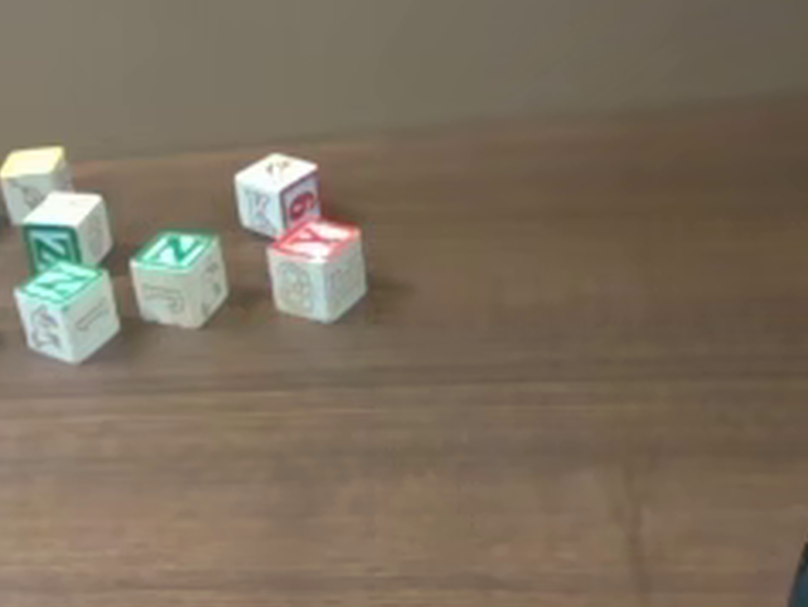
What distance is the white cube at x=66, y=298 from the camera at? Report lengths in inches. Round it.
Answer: approximately 18 inches
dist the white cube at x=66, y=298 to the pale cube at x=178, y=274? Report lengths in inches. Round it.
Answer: approximately 2 inches
